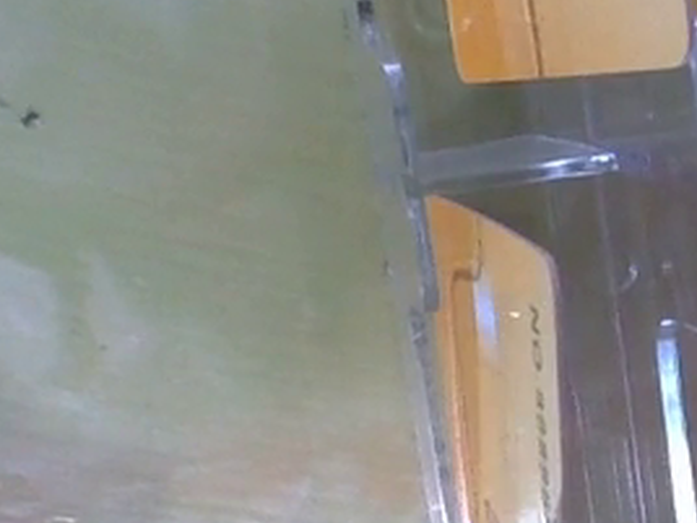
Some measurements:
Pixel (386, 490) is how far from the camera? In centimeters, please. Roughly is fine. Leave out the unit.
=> 14
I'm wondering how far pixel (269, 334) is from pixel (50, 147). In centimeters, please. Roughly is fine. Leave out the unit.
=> 4
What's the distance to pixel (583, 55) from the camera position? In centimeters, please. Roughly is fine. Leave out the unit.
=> 9
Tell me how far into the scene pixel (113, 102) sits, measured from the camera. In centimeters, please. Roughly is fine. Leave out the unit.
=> 13
